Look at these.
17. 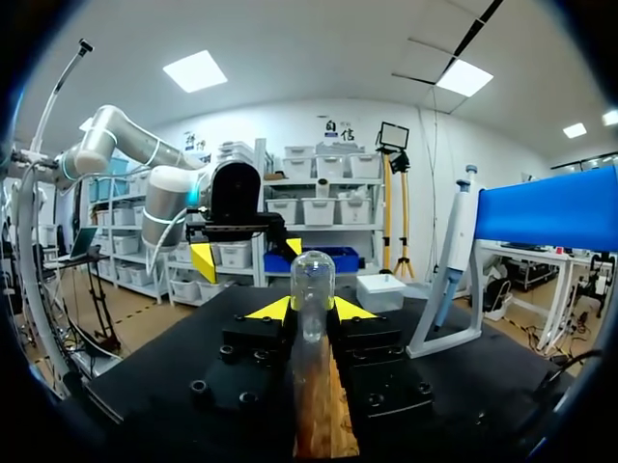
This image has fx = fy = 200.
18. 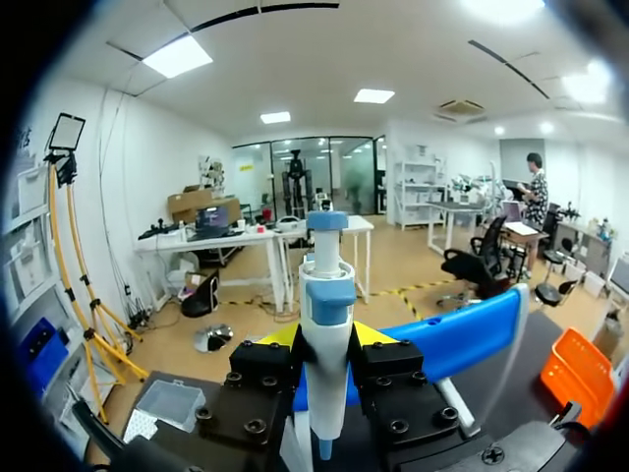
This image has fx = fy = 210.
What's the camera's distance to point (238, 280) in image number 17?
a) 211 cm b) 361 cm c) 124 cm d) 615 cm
a) 211 cm
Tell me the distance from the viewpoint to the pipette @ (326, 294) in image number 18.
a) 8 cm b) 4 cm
a) 8 cm
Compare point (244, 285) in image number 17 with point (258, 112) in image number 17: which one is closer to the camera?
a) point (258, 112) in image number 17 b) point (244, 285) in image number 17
b) point (244, 285) in image number 17
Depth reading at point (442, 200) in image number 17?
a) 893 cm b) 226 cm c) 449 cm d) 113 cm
b) 226 cm
